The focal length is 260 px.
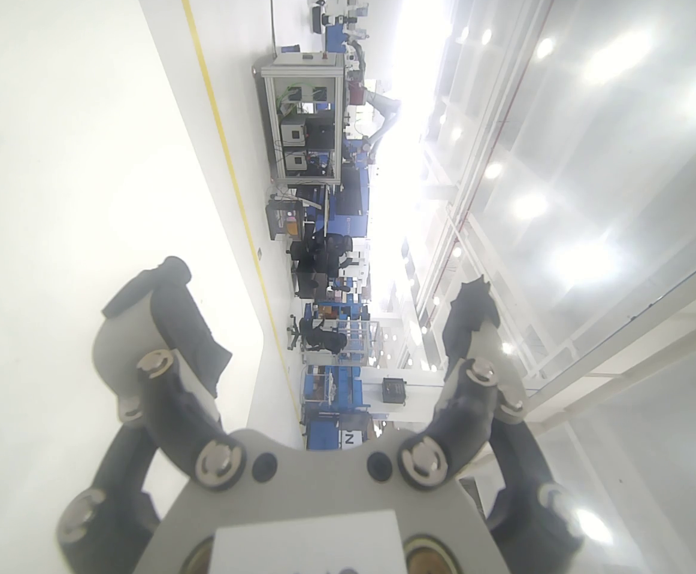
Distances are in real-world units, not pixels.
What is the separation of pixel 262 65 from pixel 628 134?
200.81 inches

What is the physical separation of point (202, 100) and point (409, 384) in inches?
299.56

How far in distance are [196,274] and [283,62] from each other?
3233 mm

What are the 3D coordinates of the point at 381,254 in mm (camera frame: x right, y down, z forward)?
(938, -969, 7731)

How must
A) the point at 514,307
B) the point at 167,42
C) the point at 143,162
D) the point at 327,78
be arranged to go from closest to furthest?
the point at 143,162 → the point at 167,42 → the point at 327,78 → the point at 514,307

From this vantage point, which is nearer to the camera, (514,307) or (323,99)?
(323,99)

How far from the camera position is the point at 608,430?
15.865ft

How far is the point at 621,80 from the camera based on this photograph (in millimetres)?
4131

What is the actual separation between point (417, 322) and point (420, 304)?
0.579 meters

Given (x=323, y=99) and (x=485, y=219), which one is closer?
(x=323, y=99)

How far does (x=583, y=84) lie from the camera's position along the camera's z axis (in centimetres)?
467.5

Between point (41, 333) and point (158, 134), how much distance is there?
0.296 m

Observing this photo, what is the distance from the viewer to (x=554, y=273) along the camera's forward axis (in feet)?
16.751

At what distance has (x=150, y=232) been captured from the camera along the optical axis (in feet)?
1.154

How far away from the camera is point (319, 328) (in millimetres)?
5298

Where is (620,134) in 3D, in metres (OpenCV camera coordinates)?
(3.966, -2.254, 4.130)

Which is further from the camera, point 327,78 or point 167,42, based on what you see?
point 327,78

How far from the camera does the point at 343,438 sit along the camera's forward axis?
7.134 metres

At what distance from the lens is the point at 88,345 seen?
0.268 meters

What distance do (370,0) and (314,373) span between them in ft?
31.484

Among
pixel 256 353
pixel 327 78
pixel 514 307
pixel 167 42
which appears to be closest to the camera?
pixel 256 353

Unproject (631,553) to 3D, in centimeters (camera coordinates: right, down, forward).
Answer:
(418.9, 396.7, 446.0)

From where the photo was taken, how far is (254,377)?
2.850 ft
